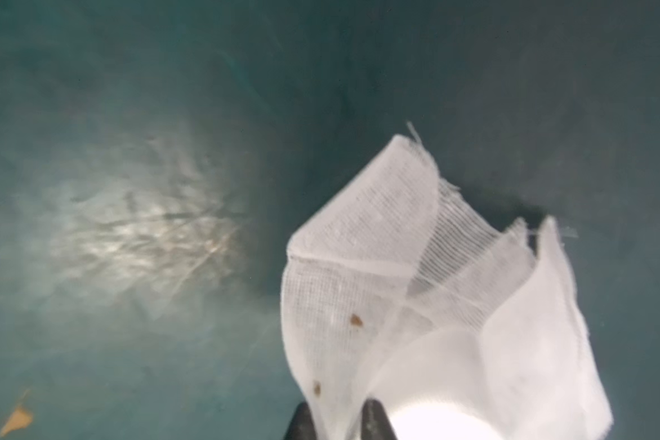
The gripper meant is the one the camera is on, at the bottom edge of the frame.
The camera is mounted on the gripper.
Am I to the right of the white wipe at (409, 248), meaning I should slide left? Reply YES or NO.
NO

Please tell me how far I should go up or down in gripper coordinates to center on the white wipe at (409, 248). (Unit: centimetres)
Shift 3.2 cm up.

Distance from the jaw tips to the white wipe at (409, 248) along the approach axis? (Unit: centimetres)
Still 2.8 cm.

